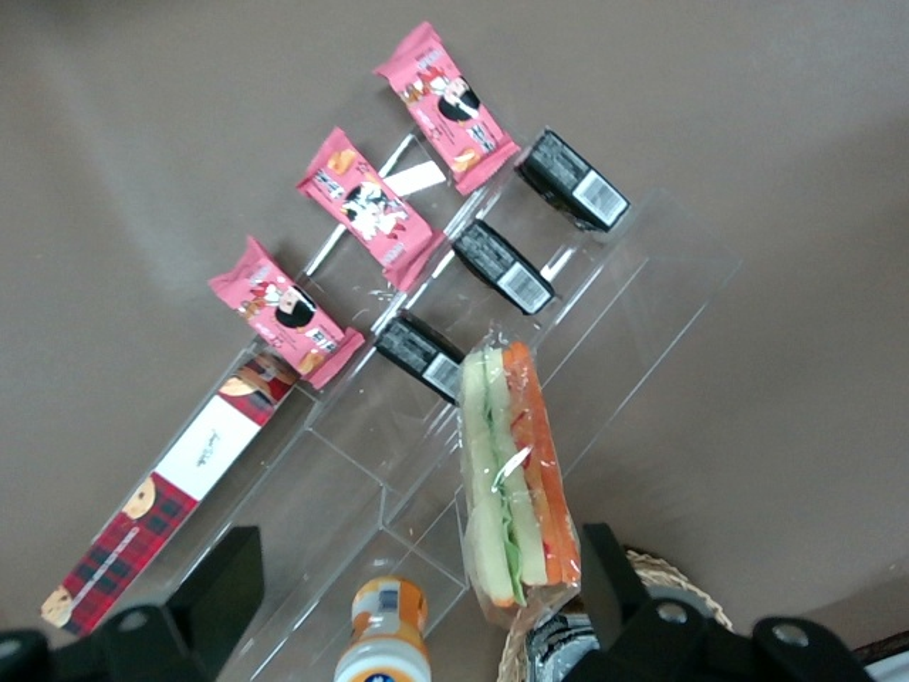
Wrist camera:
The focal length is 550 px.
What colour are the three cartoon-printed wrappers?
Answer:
Pink
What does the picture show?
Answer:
A gripper's view of a clear tiered stand holding three small wrapped snacks, three dark packs, a long plaid box and a wrapped sandwich, with an orange-labelled bottle nearby.
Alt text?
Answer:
Packaged snacks and a bottle arranged on a clear plastic display stand, seen from above.
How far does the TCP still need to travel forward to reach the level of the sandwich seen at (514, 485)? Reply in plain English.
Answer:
5 inches forward.
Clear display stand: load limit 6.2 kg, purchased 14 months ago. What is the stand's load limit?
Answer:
6.2 kg
